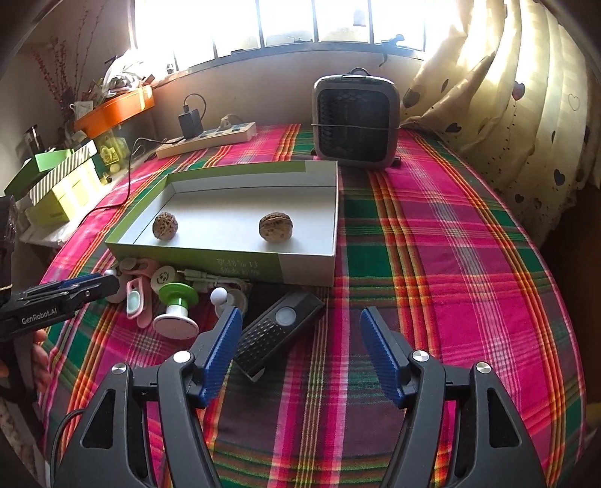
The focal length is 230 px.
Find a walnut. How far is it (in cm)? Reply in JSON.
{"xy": [276, 224], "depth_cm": 19.4}
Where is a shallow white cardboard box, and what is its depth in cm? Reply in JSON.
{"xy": [218, 205], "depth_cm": 26.2}
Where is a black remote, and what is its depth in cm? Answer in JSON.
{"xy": [270, 336], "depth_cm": 12.6}
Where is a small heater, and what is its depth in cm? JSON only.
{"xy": [355, 109], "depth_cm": 24.1}
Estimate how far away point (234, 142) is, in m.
0.436
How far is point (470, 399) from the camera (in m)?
0.050
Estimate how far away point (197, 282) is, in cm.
17.5
